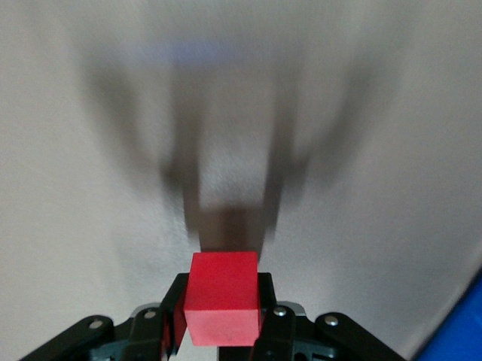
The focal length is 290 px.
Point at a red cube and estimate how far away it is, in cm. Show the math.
Position in the image: (221, 304)
Opposite edges: (221, 252), (221, 345)
Size in pixels = 345 - 252 = 93 px
Actual size ~ 4.7 cm
Depth = focal length * actual size / size in pixels = 290 * 4.7 / 93 = 14.7 cm
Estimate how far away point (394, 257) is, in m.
0.203
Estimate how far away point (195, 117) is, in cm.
14.5
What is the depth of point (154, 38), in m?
0.126
